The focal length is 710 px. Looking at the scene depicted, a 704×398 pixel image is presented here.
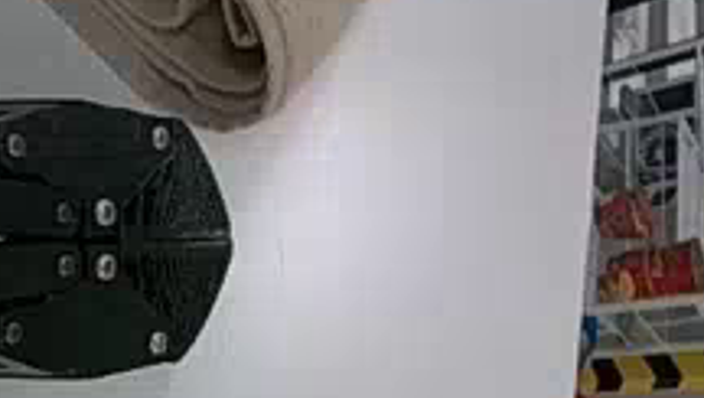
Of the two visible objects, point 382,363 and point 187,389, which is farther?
point 382,363

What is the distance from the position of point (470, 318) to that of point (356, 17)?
157 mm

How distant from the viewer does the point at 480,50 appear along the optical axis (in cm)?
41.9

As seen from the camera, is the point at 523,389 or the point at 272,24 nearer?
the point at 272,24

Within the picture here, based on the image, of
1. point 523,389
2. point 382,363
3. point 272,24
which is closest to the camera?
point 272,24

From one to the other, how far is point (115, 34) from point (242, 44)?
0.121 ft

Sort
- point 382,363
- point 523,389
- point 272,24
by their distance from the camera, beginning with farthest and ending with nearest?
1. point 523,389
2. point 382,363
3. point 272,24

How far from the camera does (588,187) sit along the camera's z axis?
1.693 feet

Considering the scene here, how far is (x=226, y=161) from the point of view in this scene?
0.843ft

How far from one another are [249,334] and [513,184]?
0.224 metres

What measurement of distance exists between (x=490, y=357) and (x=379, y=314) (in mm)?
93

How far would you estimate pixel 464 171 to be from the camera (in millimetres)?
380

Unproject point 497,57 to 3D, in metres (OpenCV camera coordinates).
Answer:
(0.090, -0.088, 0.433)

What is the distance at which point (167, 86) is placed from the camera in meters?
0.242

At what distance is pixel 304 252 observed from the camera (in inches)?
10.89

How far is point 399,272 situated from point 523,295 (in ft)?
0.390

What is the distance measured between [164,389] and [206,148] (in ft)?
0.263

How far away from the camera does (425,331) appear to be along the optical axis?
325 mm

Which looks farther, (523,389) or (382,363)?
(523,389)

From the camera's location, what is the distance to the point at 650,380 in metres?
2.121

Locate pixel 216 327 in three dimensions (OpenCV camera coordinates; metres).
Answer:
(-0.043, 0.042, 0.240)

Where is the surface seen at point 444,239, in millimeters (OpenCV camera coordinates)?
(47, 20, 353)

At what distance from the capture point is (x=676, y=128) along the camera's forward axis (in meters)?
2.069
